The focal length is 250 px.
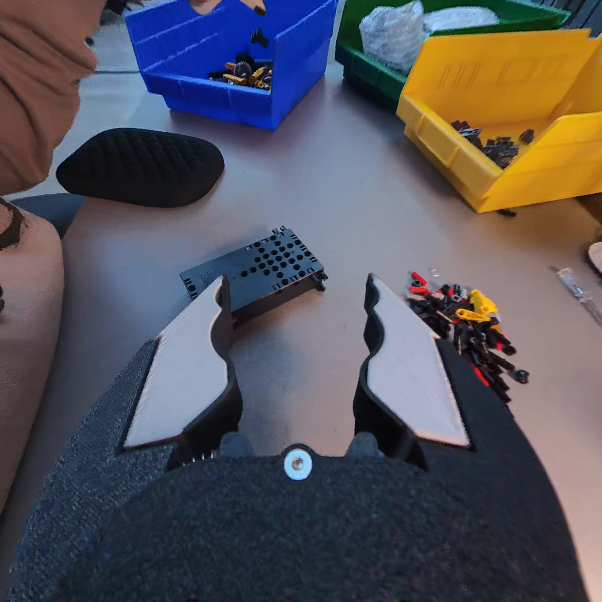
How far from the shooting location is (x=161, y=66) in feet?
1.238

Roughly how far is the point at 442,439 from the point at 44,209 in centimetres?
41.2

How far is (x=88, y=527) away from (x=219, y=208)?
0.286 meters

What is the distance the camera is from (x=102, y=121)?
385 millimetres

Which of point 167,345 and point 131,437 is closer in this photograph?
point 131,437

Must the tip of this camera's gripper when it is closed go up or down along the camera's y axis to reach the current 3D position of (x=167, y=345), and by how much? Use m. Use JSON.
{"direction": "down", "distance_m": 0.030}

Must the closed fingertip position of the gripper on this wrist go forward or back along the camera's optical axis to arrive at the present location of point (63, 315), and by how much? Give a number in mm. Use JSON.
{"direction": "forward", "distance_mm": 56}

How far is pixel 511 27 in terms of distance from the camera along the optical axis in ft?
1.180

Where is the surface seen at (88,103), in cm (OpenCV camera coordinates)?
(-165.2, -153.7, 196.4)

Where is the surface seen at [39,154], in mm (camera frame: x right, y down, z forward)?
(-248, -139, 239)

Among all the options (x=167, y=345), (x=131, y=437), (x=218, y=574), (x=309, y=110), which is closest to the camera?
(x=218, y=574)

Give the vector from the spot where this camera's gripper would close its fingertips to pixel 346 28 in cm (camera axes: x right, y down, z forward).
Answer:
(8.0, -46.5, 29.2)

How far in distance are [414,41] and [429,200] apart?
0.249 m

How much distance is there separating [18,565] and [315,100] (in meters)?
0.604

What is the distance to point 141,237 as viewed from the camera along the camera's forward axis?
25.8 centimetres

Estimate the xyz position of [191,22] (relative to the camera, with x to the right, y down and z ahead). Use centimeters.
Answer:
(-17.6, -44.9, 40.6)

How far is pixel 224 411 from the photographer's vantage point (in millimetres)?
68

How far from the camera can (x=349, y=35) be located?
1.490 ft

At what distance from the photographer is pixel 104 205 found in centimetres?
28.2

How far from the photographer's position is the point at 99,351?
193 mm

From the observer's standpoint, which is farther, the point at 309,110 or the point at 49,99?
the point at 309,110

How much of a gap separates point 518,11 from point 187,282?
709mm

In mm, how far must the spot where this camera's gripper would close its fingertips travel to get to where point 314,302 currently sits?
72

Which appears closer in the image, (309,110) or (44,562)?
(44,562)

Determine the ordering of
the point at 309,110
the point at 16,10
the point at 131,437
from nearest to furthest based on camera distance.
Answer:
the point at 131,437 < the point at 16,10 < the point at 309,110

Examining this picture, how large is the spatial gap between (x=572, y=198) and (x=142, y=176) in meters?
0.509

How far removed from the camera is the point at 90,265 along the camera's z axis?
237mm
